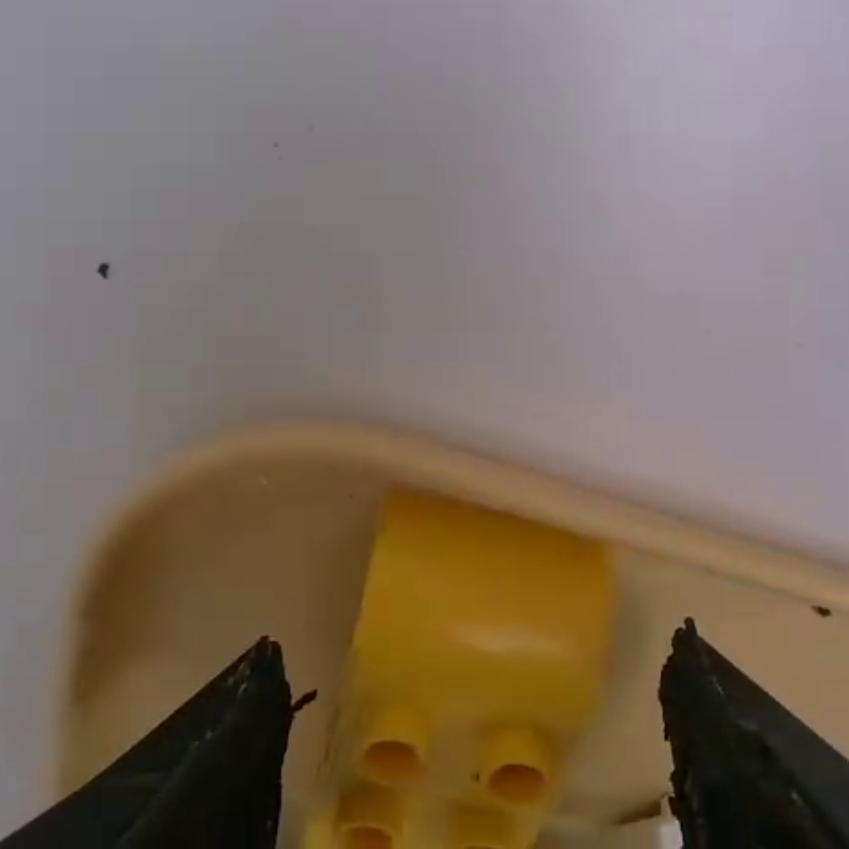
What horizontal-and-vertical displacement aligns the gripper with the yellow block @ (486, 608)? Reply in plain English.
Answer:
Needs 0.2 centimetres right and 1.7 centimetres up to point at the yellow block.
